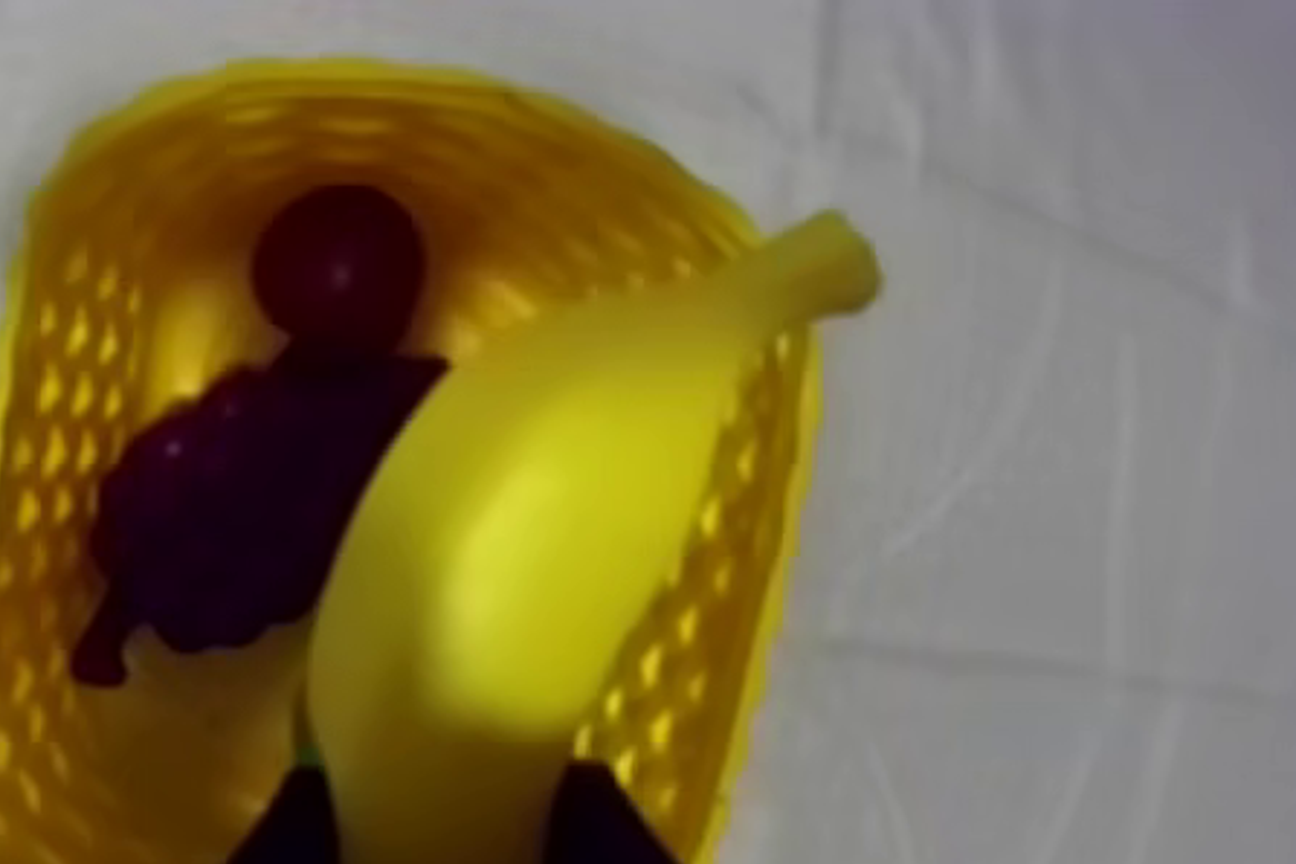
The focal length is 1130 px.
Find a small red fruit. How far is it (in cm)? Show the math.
Position in the image: (334, 259)
Edges: (253, 269), (424, 269)
Span in the image = 424 - 253 = 171 px
Physical span ≈ 4.4 cm
Depth = focal length * physical span / span in the image = 1130 * 4.4 / 171 = 29.1 cm
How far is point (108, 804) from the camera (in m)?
0.275
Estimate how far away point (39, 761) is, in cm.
25.0
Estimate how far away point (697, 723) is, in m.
0.276
